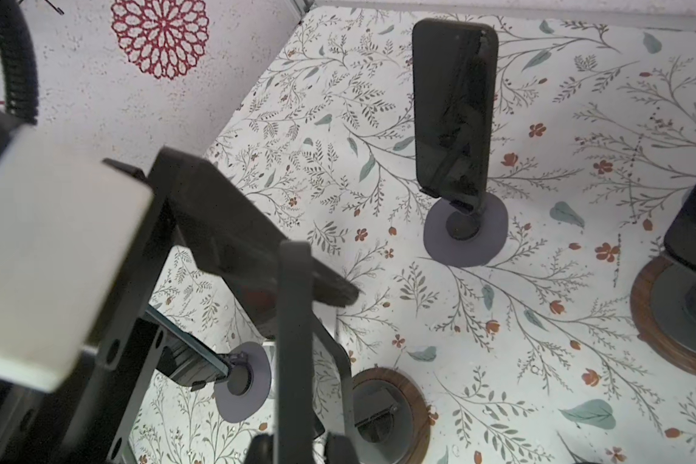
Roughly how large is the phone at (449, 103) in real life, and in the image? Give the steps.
True span ≈ 14.2 cm
Opposite edges: (442, 197), (456, 21)
Span in pixels = sqrt((456 - 442)^2 + (197 - 21)^2) = 177 px
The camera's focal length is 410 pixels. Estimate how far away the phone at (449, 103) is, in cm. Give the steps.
Depth = focal length * true span / span in pixels = 410 * 14.2 / 177 = 32.9 cm
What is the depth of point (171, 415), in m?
0.519
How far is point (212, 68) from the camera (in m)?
0.790
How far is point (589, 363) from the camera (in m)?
0.318
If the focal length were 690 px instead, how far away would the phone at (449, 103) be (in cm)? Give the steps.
Depth = focal length * true span / span in pixels = 690 * 14.2 / 177 = 55.4 cm
